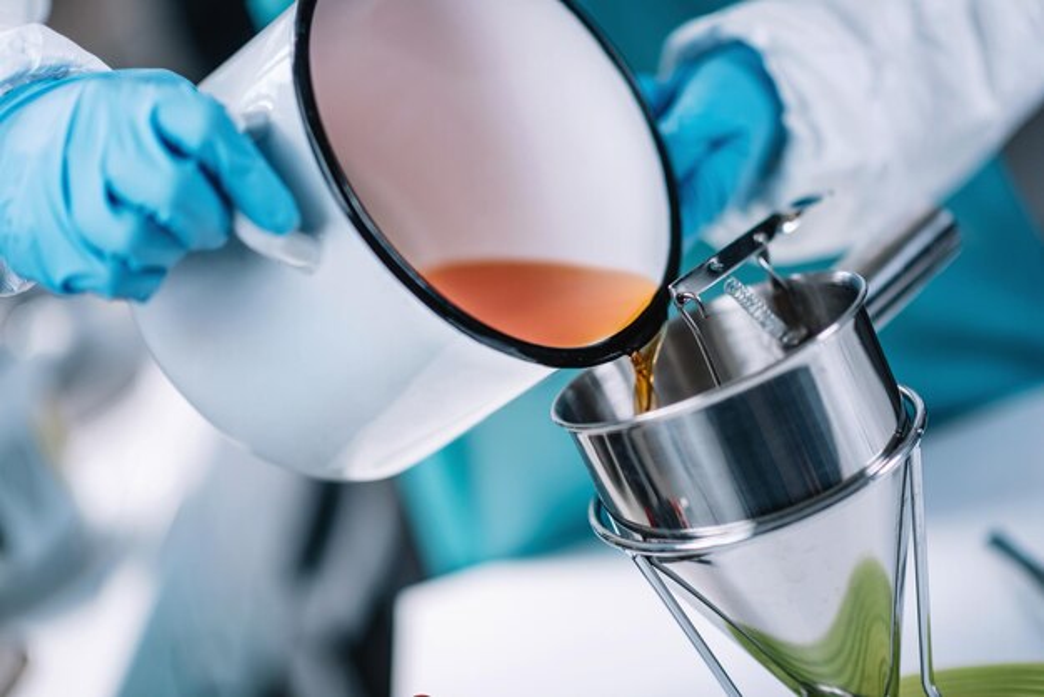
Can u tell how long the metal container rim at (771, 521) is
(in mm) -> 141 mm
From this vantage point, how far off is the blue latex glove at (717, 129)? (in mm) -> 973 mm
